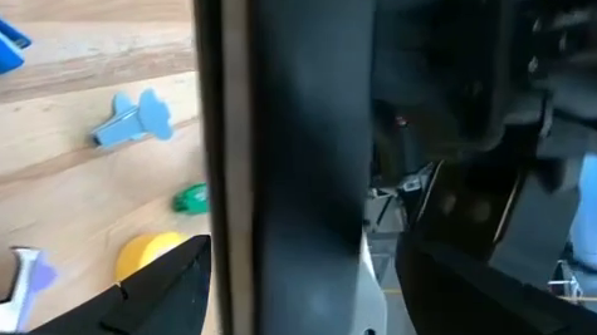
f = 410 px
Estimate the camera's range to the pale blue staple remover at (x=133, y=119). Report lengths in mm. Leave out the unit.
268
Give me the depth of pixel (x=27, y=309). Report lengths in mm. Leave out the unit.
202
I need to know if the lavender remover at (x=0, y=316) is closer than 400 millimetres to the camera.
Yes.
